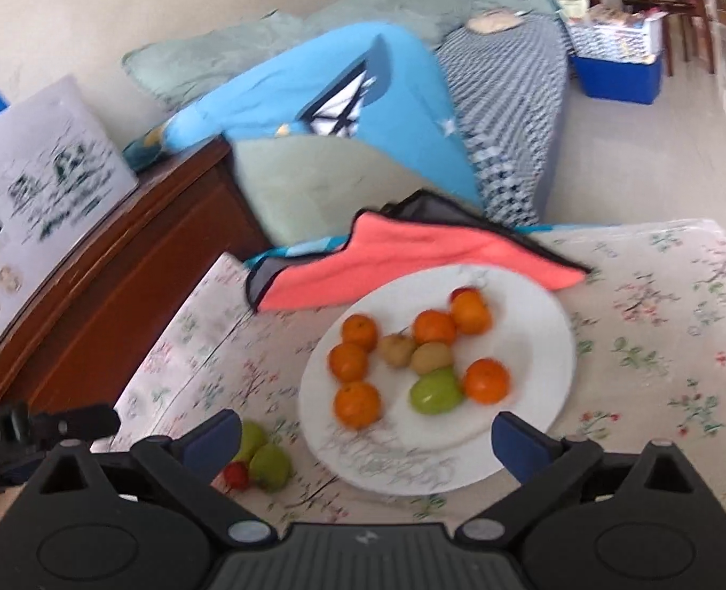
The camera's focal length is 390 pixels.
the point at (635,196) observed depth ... 83.8 cm
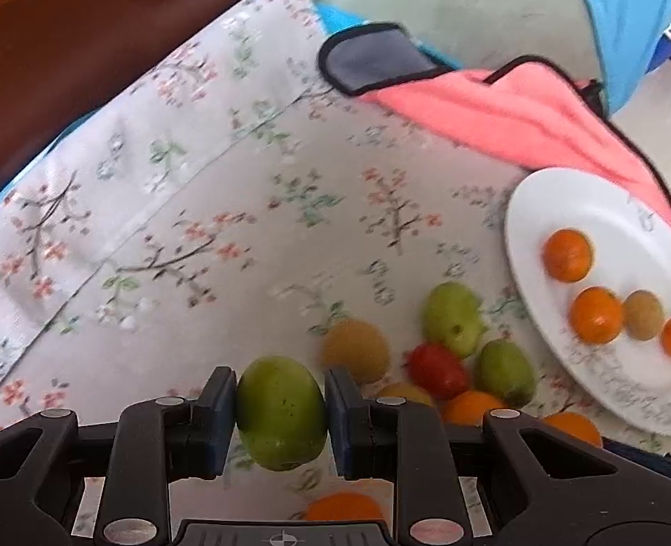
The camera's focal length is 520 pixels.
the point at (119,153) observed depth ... 24.1 cm
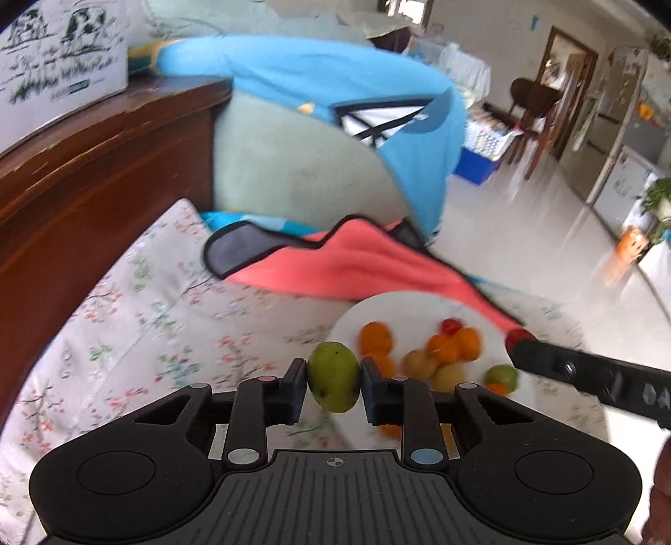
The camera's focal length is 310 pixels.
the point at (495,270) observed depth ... 102.6 cm
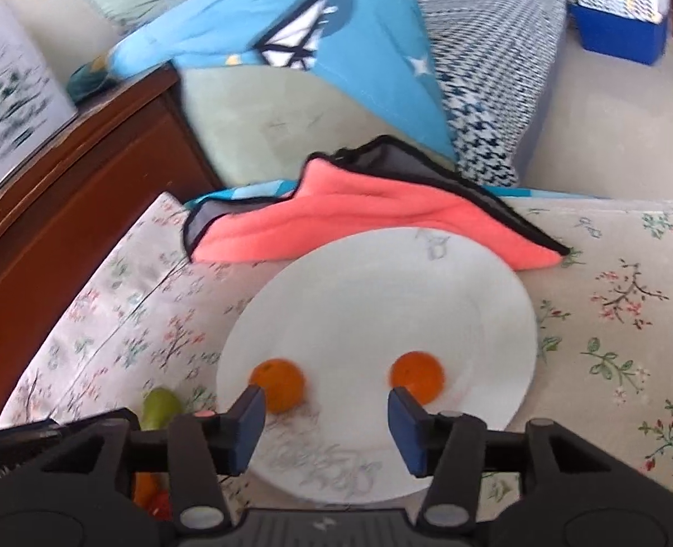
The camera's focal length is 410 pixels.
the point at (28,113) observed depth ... 35.6 cm
